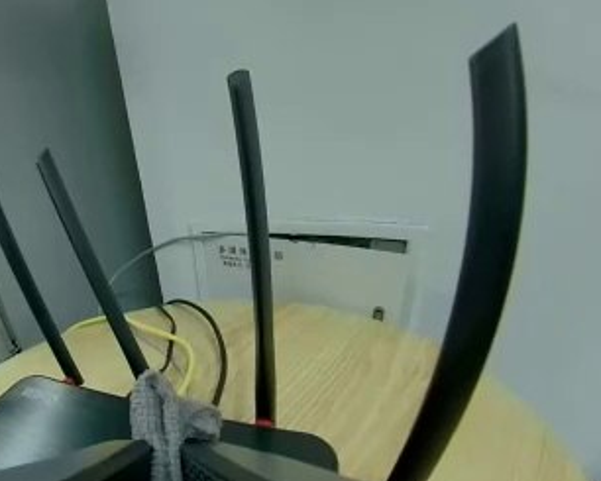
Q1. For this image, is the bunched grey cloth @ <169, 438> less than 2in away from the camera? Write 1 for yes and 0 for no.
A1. 0

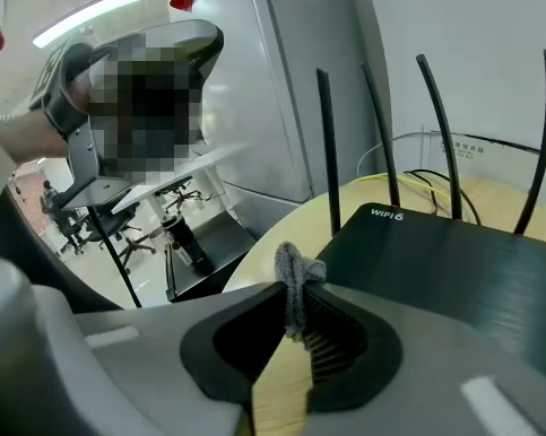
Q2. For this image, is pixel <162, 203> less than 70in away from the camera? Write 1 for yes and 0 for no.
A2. 1

